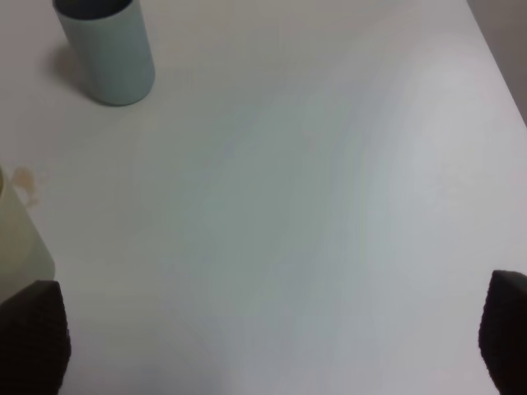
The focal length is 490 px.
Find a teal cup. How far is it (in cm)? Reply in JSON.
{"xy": [104, 30], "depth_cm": 38.9}
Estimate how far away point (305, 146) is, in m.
0.439
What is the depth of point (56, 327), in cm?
11.2
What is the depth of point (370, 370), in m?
0.320
